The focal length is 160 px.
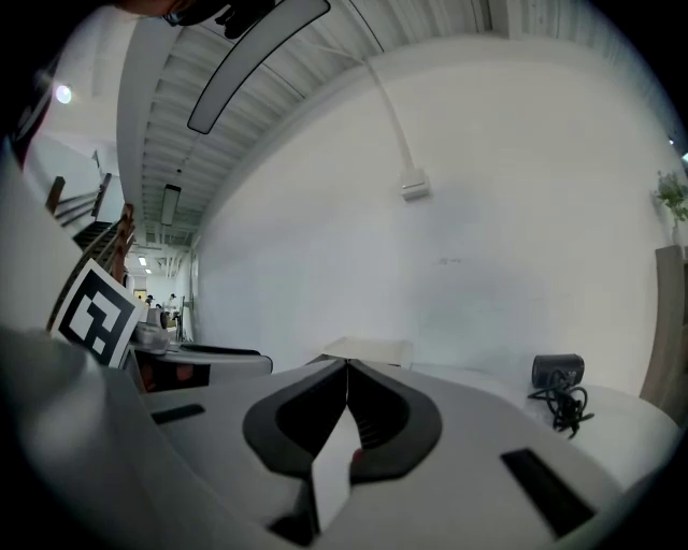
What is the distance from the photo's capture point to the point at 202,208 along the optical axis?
2.275 metres

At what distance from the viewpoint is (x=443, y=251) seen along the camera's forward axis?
17.30 inches

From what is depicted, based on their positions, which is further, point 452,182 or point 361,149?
point 361,149

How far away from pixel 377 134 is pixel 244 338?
1501 mm

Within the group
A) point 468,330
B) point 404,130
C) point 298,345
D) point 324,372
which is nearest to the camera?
point 324,372

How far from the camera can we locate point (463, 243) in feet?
1.337

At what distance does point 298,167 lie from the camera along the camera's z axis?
835mm

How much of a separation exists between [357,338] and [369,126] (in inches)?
36.77

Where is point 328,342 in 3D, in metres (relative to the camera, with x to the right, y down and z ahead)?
(-0.072, 0.274, 0.646)

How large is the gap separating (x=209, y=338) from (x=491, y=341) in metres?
2.684

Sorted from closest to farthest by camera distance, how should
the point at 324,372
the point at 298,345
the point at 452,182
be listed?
1. the point at 324,372
2. the point at 452,182
3. the point at 298,345

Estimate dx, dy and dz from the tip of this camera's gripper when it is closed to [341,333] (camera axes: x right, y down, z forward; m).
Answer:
(-0.011, 0.170, 0.507)

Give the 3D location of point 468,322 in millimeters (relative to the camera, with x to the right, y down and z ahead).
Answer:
(349, 132, 390)

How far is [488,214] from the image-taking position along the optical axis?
1.205ft

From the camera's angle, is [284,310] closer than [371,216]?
No

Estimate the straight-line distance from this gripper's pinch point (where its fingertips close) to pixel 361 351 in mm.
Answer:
388

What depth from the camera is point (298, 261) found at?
765mm

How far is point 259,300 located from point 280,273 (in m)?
0.271

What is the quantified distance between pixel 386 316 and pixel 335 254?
31.0cm

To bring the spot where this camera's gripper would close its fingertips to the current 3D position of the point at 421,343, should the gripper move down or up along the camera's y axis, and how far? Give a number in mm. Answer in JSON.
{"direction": "down", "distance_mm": 154}

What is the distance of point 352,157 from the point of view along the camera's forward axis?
2.078ft

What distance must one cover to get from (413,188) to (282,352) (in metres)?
0.963

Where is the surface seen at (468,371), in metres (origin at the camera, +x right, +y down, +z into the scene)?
(0.354, 0.275, 0.364)

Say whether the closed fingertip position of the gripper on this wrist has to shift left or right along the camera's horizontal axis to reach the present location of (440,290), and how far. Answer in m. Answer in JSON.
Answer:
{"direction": "right", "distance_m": 0.286}

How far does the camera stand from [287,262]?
2.657 ft

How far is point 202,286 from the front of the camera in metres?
1.884

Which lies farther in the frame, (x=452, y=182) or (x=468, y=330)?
(x=452, y=182)
